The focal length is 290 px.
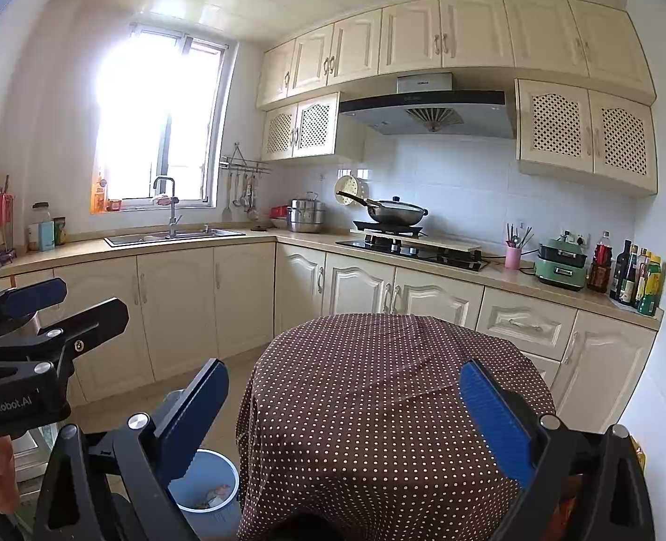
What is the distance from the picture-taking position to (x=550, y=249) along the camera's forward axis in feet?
3.11

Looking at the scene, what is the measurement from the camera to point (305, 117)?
186.3 cm

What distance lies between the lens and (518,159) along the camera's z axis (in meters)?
1.07

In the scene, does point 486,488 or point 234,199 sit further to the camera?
point 234,199

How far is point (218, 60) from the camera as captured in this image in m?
1.77

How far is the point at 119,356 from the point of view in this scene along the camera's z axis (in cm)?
107.2

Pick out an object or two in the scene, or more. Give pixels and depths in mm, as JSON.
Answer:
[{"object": "bin", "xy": [221, 471], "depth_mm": 699}, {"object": "brown dotted cloth", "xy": [371, 396], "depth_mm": 420}]

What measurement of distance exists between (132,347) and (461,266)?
1.62m

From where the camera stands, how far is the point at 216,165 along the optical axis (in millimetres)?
1915

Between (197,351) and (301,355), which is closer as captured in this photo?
(301,355)

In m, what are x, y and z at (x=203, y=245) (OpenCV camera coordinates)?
(-0.663, -0.132, 1.377)

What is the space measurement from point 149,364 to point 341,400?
1278 millimetres

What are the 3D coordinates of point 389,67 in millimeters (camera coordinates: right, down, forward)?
(297, -1119, 1285)

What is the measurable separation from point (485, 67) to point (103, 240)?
217.3 centimetres

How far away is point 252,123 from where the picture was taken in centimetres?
203.2

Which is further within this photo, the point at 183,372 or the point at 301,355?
the point at 183,372

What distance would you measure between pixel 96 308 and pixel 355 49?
6.242ft

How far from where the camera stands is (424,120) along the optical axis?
4.570 ft
